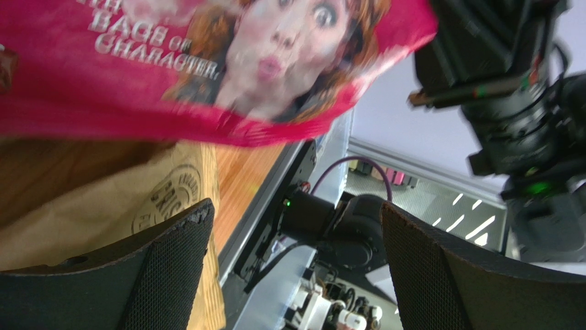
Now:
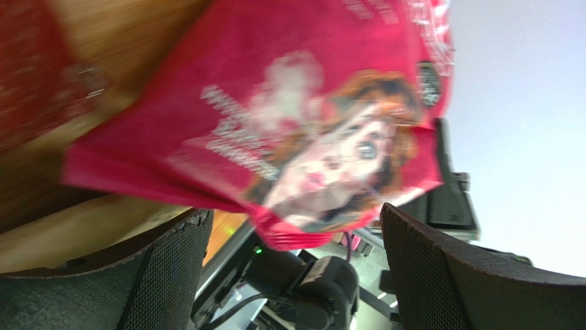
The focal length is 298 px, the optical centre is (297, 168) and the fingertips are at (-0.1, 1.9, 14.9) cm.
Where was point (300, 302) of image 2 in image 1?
[337, 244]
